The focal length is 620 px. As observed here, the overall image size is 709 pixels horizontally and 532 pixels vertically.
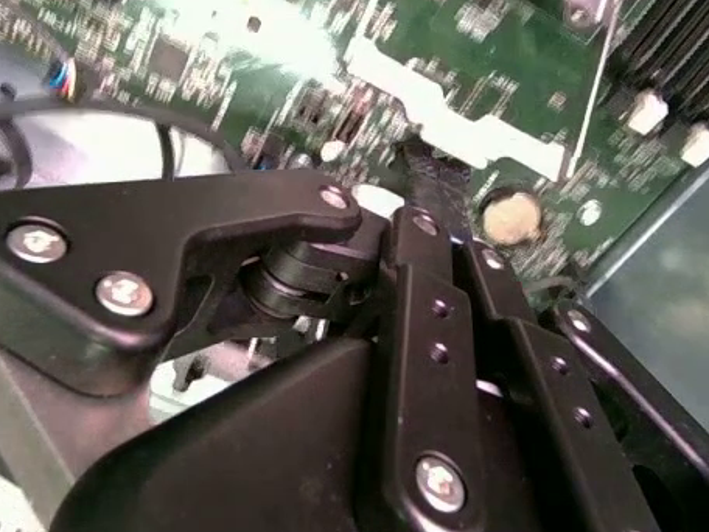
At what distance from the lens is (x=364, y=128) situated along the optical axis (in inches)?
7.82

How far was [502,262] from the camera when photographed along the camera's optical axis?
13.4cm

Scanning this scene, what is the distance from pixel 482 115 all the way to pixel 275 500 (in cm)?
15.3

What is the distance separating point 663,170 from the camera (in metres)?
0.200

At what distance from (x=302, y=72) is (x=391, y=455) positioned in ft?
0.489

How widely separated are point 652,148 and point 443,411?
16.0cm

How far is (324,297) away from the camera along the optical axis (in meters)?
0.119

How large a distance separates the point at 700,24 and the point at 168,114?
160mm

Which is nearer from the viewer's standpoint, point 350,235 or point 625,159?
point 350,235

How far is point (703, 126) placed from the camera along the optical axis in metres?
0.175

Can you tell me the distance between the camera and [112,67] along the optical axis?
0.631 feet

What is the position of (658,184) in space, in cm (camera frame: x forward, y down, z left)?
(20.3, -2.8, -10.3)

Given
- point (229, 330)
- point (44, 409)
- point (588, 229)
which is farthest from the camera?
point (588, 229)

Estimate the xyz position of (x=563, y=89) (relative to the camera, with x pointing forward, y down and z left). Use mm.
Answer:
(186, -55, -65)

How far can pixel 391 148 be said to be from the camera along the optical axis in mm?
202

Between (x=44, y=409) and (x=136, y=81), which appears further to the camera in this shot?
(x=136, y=81)

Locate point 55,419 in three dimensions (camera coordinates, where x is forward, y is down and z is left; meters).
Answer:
(0.067, 0.016, 0.032)

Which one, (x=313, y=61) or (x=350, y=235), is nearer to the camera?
(x=350, y=235)

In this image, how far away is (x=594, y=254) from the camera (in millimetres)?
222

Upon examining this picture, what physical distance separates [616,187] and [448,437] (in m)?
0.163

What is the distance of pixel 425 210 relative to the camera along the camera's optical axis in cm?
13.1

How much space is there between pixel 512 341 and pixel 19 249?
0.231 feet

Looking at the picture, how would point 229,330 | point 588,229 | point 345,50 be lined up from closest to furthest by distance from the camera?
point 229,330, point 345,50, point 588,229
